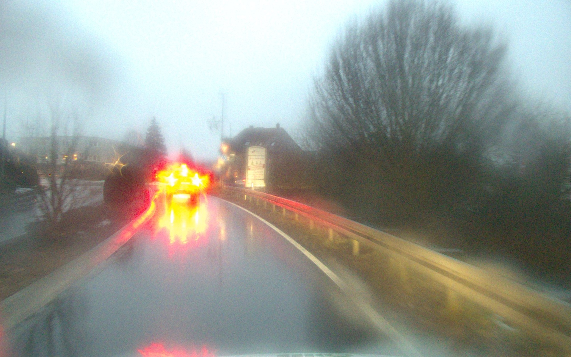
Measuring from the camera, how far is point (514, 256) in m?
16.6

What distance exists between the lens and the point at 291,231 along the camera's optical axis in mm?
13233

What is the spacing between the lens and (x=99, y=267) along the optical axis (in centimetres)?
778

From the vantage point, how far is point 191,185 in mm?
28117

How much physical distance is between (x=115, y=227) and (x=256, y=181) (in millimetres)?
11385

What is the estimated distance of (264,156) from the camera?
27.9 meters

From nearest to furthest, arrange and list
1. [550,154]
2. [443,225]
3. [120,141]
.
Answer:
[550,154] < [443,225] < [120,141]

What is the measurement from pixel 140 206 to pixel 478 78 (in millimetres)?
13622

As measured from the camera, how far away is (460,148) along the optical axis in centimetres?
1328

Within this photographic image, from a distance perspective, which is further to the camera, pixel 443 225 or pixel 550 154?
pixel 443 225

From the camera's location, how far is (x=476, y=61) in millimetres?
12969

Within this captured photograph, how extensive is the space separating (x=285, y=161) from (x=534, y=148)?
423 inches

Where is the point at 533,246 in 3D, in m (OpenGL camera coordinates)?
(8.15, -2.26, -16.08)

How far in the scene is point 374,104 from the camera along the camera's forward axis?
1549cm

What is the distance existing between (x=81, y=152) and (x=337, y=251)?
18.3 ft

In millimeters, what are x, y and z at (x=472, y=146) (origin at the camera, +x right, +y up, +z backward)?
(4992, 749, -13165)

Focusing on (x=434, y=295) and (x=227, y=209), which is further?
(x=227, y=209)

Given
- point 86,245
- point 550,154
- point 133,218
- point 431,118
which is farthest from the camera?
point 550,154

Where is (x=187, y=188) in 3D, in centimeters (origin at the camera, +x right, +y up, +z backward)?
(-600, -72, -2801)

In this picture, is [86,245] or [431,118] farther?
[431,118]

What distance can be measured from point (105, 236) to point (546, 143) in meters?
16.9

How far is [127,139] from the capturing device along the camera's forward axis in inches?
984

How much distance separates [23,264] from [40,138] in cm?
308
